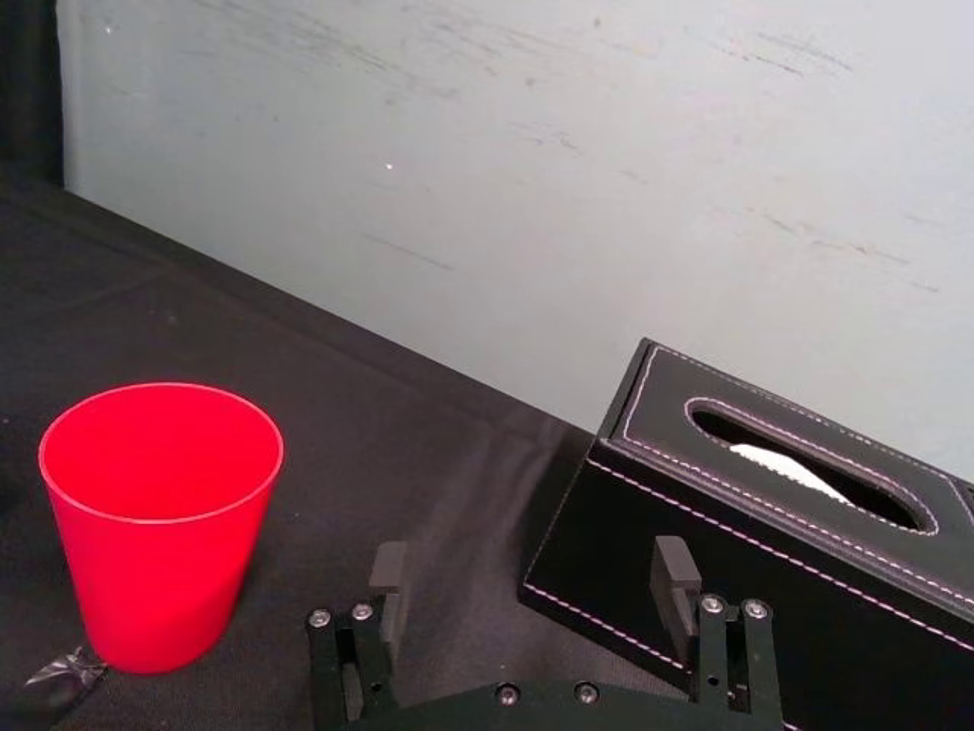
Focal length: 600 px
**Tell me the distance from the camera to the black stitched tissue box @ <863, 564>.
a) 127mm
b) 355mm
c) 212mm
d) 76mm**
c

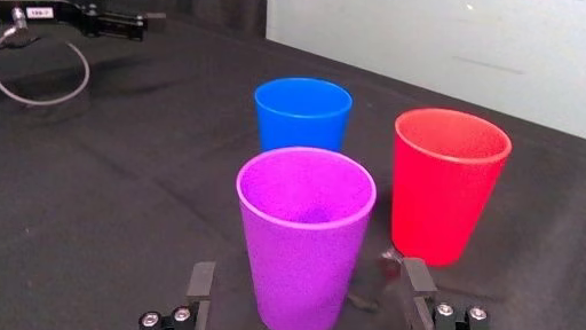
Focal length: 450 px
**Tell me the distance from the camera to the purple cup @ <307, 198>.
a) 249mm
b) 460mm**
a

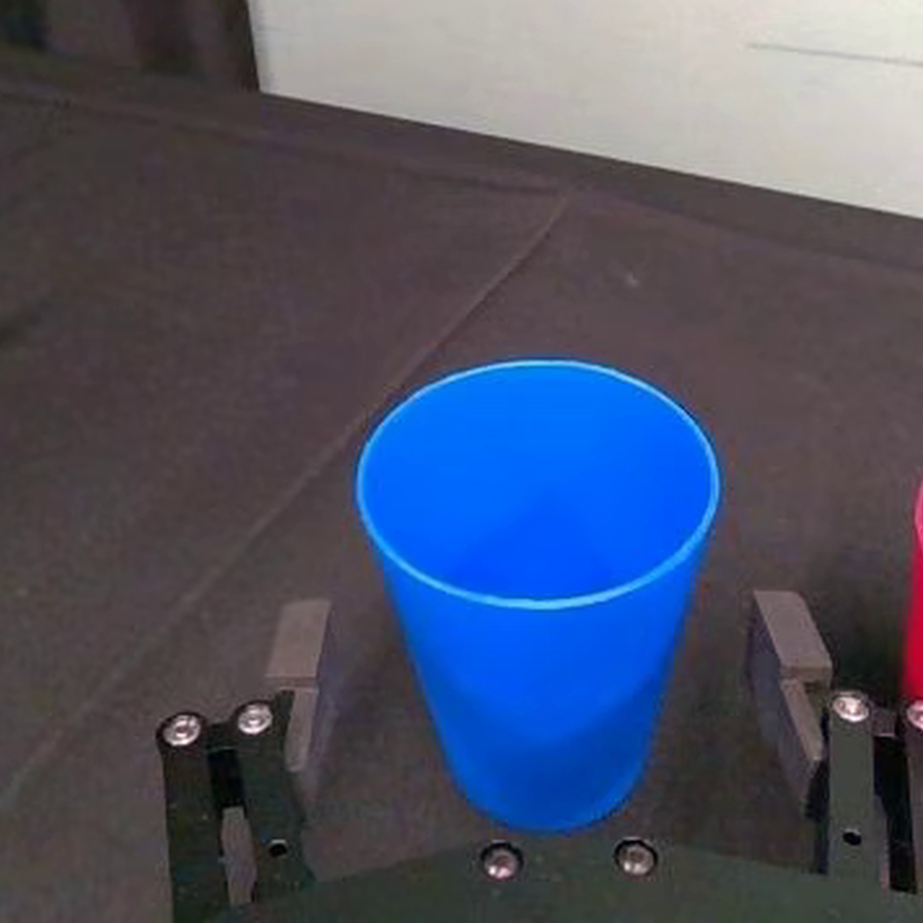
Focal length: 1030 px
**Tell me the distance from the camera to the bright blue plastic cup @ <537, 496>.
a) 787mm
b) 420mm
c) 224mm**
c

